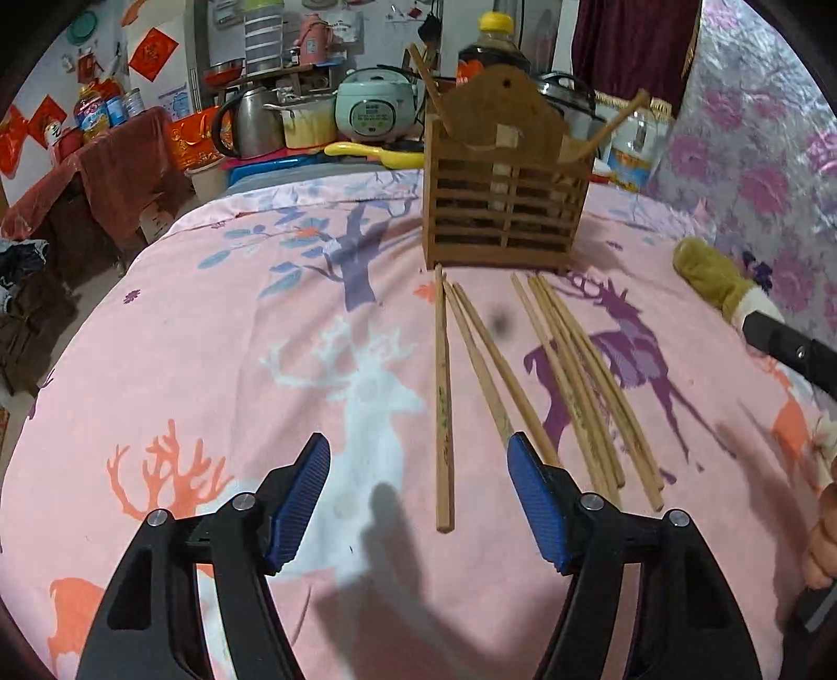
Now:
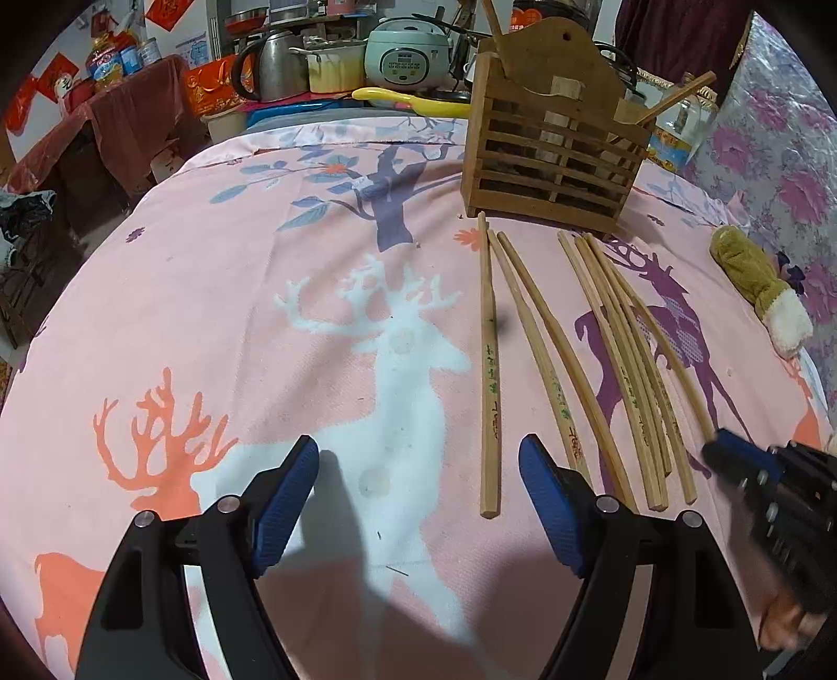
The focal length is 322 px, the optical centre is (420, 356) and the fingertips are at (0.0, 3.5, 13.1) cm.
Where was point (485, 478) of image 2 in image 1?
[440, 499]
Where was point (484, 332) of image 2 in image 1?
[437, 376]
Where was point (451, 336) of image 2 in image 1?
[408, 382]
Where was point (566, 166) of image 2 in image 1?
[513, 211]
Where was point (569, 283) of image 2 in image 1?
[520, 322]
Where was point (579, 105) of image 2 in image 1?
[518, 153]
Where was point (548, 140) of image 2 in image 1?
[493, 190]
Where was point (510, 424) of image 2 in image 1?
[461, 453]
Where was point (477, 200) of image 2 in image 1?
[434, 254]
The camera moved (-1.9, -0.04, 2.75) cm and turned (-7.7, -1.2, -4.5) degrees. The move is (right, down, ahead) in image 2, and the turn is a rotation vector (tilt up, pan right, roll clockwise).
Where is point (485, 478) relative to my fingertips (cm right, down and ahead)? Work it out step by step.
In image 1: (440, 499)
Lens distortion: too large to triangulate
Depth by eye ≈ 12.2 cm
Right of the camera ≈ 2.7 cm
Down from the camera ≈ 4.9 cm
From the fingertips = (right, down, depth) − fingertips = (2.7, 4.9, 12.2) − (0.0, 3.5, 13.1) = (2.7, 1.4, -0.9) cm
Between the fingers? maybe
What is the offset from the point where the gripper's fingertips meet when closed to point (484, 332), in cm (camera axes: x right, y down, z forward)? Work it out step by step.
In image 1: (437, 376)
Lens distortion: small
Without the rotation = (437, 376) rotated by (7.7, 1.2, 4.5) degrees = (444, 334)
Parallax in x = 444 − 484 = -40 px
Pixels from centre = 444 − 420 = 24 px
Depth = (focal length × move right − pixels from centre × move ahead) / parallax = (322 × (-1.9) − 24 × 2.75) / (-40) = (-611.8 − 66) / (-40) = -677.8 / (-40) = 16.9 cm
Right of the camera = (x − centre x) × depth / focal length = (484 − 420) × 16.9 / 322 = 3.4 cm
Down from the camera = (y − centre y) × depth / focal length = (332 − 356) × 16.9 / 322 = -1.3 cm
From the fingertips = (right, down, depth) − fingertips = (3.4, -1.3, 16.9) − (0.0, 3.5, 13.1) = (3.4, -4.8, 3.8) cm
Between the fingers? no
